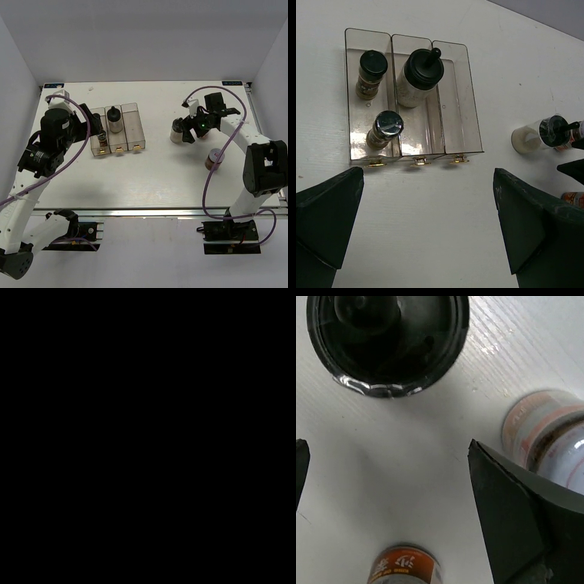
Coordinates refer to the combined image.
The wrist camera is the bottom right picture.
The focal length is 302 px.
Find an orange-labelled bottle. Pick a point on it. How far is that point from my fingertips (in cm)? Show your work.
Where the fingertips would meet: pixel (387, 447), depth ~ 14.9 cm
Orange-labelled bottle: pixel (404, 572), depth ~ 21.9 cm
Ahead = object depth - fingertip depth = 21.9 - 14.9 = 7.0 cm
Right of the fingertips ~ 0.9 cm
Down from the fingertips ~ 10.0 cm
Total distance = sqrt(ahead**2 + right**2 + down**2) = sqrt(7.0**2 + 0.9**2 + 10.0**2) = 12.2 cm
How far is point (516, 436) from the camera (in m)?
0.183
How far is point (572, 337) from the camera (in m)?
0.205
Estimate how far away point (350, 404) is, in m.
0.233
